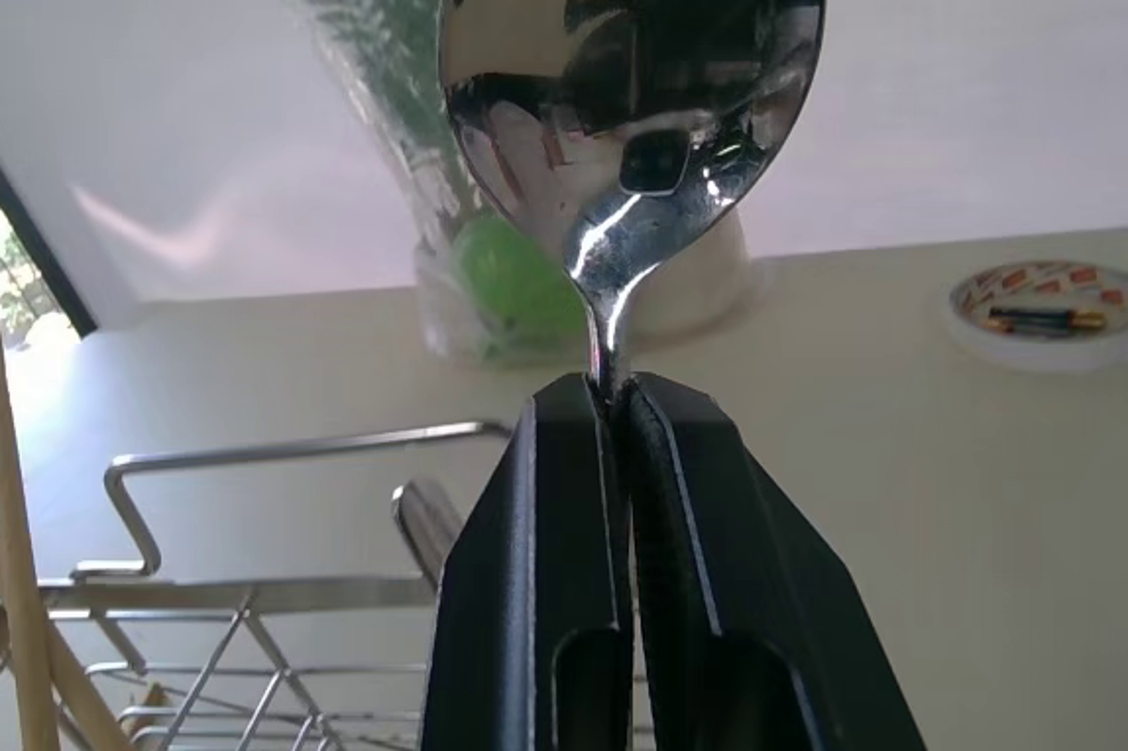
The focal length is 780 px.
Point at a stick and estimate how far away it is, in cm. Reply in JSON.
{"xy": [24, 614], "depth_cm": 18.8}
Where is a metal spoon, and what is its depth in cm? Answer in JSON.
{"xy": [631, 14], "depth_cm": 9.9}
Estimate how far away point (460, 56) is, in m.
0.101
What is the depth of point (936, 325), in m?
0.417
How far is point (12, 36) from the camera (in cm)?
83.0
